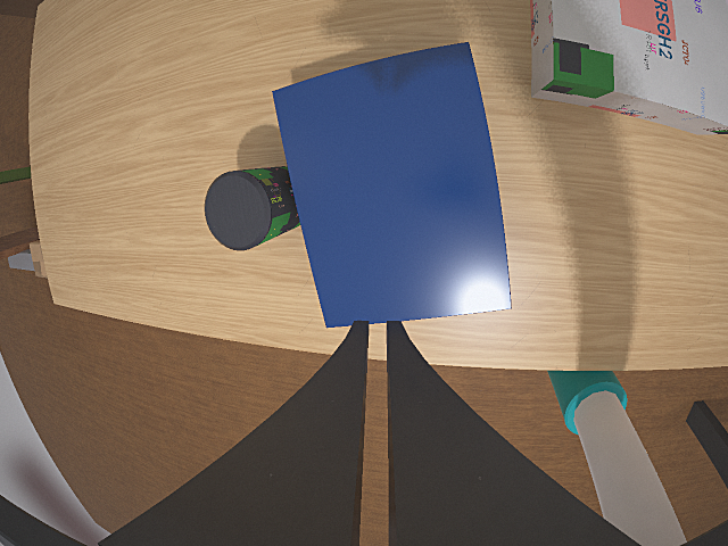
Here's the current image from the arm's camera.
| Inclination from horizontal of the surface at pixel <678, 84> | 0 deg |
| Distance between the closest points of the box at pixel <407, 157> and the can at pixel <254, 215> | 11 mm |
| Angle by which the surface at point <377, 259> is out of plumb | 90 deg |
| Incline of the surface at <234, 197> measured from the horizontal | 0 deg |
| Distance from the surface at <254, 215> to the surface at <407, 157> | 140 mm |
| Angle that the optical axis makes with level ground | 68 deg |
